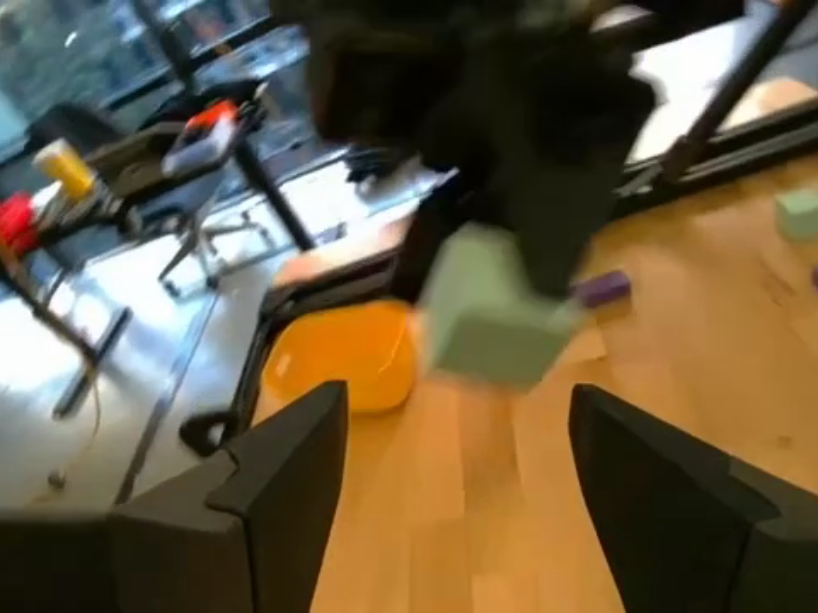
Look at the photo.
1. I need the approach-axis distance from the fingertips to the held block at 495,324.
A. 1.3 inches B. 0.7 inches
A.
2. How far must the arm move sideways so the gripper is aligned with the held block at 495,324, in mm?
Right 11 millimeters
